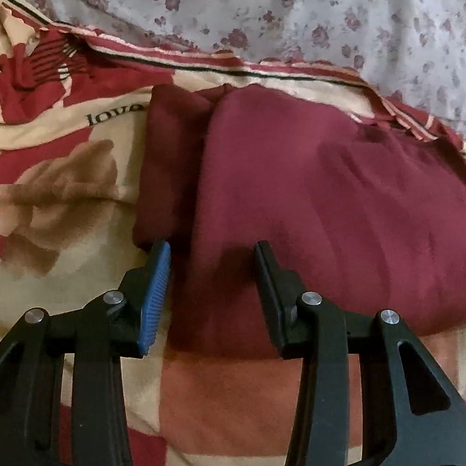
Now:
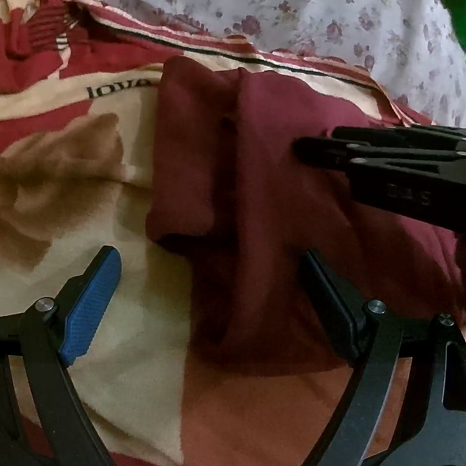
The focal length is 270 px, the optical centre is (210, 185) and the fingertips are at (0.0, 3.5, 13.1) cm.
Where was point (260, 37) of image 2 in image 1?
[248, 49]
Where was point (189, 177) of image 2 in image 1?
[166, 195]
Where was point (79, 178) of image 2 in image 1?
[81, 199]
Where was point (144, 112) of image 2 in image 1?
[136, 136]
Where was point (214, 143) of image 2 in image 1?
[192, 160]
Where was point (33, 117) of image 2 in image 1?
[42, 145]
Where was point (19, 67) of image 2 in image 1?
[27, 99]
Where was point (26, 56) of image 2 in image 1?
[32, 89]
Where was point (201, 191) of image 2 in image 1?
[176, 206]
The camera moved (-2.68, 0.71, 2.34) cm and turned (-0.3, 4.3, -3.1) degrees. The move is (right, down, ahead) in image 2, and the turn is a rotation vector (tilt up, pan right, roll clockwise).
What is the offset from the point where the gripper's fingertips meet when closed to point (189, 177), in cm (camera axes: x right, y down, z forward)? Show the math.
Same point in image 1: (166, 195)
Lens distortion: small
With the camera's turn undone = (166, 195) rotated by (0.3, -4.3, 3.1) degrees = (144, 191)
Shift in x = 144 - 189 = -45 px
Pixels from centre = 144 - 210 = -66 px
Depth = (focal length * move right - pixels from centre * move ahead) / shift = (270 * (-2.68) - (-66) * 2.34) / (-45) = (-723.6 - (-154.44)) / (-45) = -569.16 / (-45) = 12.6 cm
Right of the camera = (x - centre x) * depth / focal length = (189 - 210) * 12.6 / 270 = -1.0 cm
Down from the camera = (y - centre y) * depth / focal length = (177 - 185) * 12.6 / 270 = -0.4 cm
From the fingertips = (right, down, depth) - fingertips = (-1.0, -0.4, 12.6) - (0.0, 3.5, 13.1) = (-1.0, -3.9, -0.5) cm
If I closed now, would that point be between the fingertips? no
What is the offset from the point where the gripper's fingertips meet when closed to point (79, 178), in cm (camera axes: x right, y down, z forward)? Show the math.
Same point in image 1: (81, 199)
Lens distortion: too large to triangulate
Estimated depth ≈ 13.5 cm
Right of the camera ≈ -7.2 cm
Down from the camera ≈ -0.4 cm
From the fingertips = (right, down, depth) - fingertips = (-7.2, -0.4, 13.5) - (0.0, 3.5, 13.1) = (-7.2, -3.9, 0.4) cm
If I closed now, would that point be between the fingertips? no
